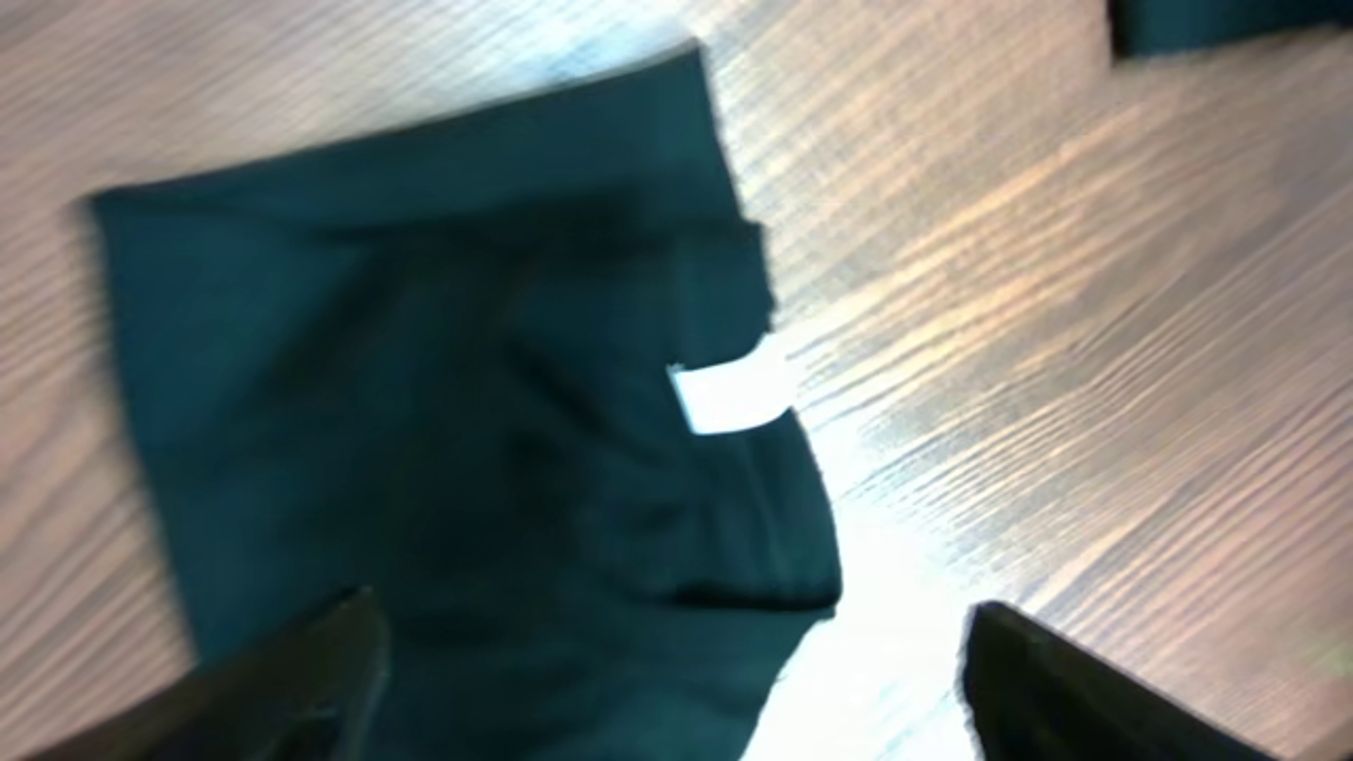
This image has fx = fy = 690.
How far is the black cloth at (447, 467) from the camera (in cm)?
21.1
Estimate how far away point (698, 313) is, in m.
0.20
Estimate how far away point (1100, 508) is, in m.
0.30
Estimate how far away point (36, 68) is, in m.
0.20
